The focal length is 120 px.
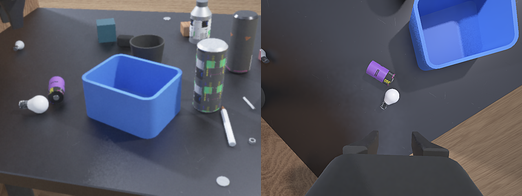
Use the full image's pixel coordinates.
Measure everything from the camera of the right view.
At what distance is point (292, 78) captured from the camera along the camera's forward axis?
314 millimetres

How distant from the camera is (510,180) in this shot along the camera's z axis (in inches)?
44.64

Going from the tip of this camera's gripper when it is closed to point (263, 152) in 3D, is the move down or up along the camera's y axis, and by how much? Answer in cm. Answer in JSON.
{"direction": "down", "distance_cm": 8.9}

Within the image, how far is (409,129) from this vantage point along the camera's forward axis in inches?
12.84

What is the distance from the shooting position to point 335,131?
33.6 cm

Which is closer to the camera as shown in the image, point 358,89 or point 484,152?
point 358,89

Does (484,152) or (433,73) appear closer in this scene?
(433,73)

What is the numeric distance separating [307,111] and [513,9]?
478mm

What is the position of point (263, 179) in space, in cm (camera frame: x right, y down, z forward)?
(-28.1, 17.9, 26.8)

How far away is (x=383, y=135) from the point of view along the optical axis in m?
0.332

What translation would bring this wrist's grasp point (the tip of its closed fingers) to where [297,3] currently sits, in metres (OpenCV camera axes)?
(-0.220, -0.261, 0.153)

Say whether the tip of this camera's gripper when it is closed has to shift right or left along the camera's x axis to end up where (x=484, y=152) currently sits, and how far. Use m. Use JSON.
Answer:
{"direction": "right", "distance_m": 0.829}

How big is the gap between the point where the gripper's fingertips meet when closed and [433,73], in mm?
221

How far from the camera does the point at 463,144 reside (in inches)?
42.87

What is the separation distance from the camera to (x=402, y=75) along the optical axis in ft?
0.989

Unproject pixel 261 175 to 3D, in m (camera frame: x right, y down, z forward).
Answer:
(-0.287, 0.170, 0.269)

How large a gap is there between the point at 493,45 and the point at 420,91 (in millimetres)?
173

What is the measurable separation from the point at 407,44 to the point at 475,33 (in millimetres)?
154

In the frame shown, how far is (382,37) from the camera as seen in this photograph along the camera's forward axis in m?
0.288

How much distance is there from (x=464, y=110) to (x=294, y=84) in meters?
0.442

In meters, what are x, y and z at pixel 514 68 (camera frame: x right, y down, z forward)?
(0.291, -0.070, 0.288)

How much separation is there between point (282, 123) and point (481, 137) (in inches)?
52.96

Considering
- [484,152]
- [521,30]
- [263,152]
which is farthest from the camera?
[484,152]

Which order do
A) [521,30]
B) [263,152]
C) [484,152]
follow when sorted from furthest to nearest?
[484,152], [263,152], [521,30]

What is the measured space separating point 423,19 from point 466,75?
6.48 inches

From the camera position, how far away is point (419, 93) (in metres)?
0.308
